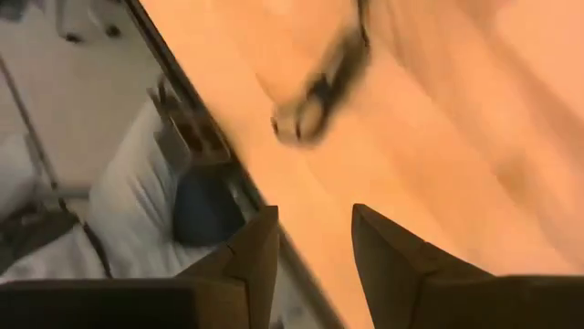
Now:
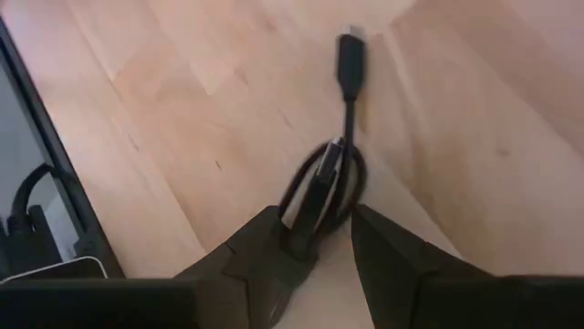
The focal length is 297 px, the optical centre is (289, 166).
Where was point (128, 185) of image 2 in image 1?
[224, 79]
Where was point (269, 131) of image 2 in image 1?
[314, 33]
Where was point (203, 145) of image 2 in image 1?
[273, 47]
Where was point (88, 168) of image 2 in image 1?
[196, 73]
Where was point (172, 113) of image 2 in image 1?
[253, 30]
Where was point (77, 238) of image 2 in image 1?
[191, 116]
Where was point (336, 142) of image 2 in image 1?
[353, 33]
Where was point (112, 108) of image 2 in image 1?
[211, 32]
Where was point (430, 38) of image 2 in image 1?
out of view
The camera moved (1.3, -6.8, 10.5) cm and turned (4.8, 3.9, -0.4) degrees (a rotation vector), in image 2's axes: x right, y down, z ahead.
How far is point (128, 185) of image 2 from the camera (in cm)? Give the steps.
In image 1: (224, 79)
Lens distortion: small
Corrected for the turn = (224, 79) rotated by (-4.8, -3.9, 0.4) degrees = (205, 104)
Disparity in y = 104 − 185 = -81 px
Pixels from centre = 104 − 166 = -62 px
Depth = (focal length × move down − pixels from centre × move ahead) ÷ disparity = (297 × (-6.8) − (-62) × 10.5) ÷ (-81) = (-2019.6 − (-651)) ÷ (-81) = -1368.6 ÷ (-81) = 16.9 cm
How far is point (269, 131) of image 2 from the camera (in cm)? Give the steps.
In image 1: (314, 33)
Lens distortion: small
Corrected for the turn = (314, 33) rotated by (-4.8, -3.9, 0.4) degrees = (294, 62)
Disparity in y = 62 − 131 = -69 px
Pixels from centre = 62 − 166 = -104 px
Depth = (focal length × move down − pixels from centre × move ahead) ÷ disparity = (297 × (-6.8) − (-104) × 10.5) ÷ (-69) = (-2019.6 − (-1092)) ÷ (-69) = -927.6 ÷ (-69) = 13.4 cm
